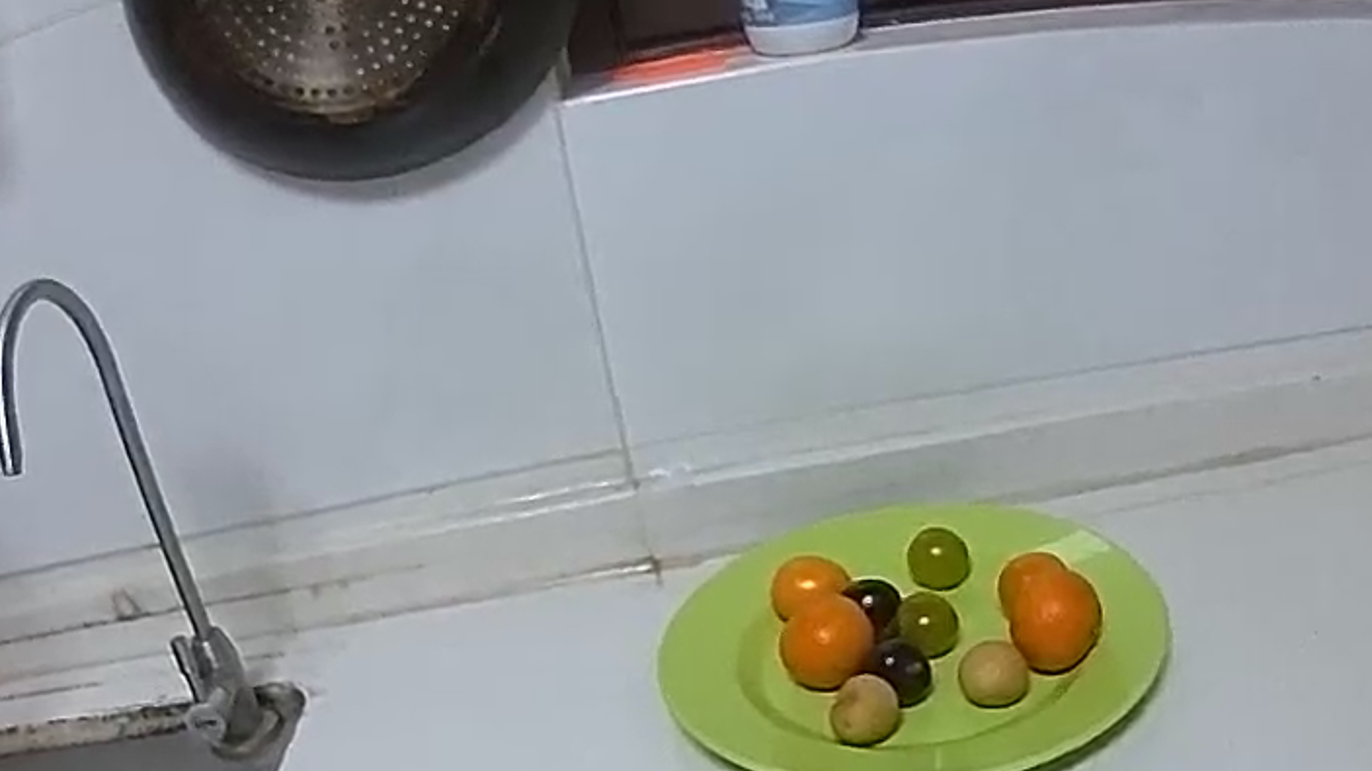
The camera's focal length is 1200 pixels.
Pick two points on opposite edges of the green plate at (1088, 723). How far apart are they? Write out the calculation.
Actual size ≈ 21.6 cm
Edge pixels: (655, 674), (1169, 633)
Apparent size = √((1169 − 655)² + (674 − 633)²) = 516 px
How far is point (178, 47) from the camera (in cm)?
47.8
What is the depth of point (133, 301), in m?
0.567
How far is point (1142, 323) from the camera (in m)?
0.605
